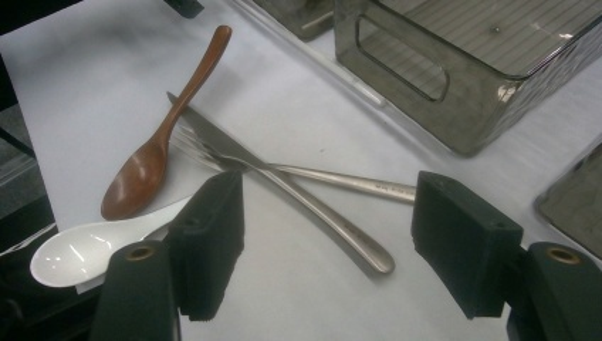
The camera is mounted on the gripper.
What depth does the camera see the crossed knife seen at (x=284, y=188) at in millimeters? 217
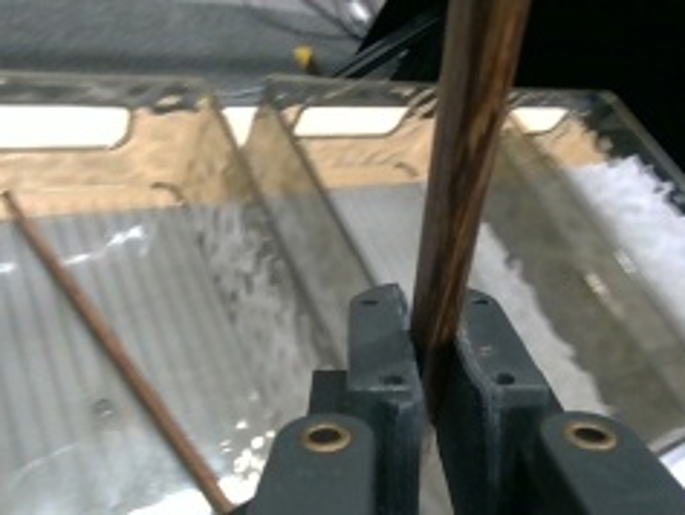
What depth does the camera see the surface at (x=39, y=183) at in millimeters? 326
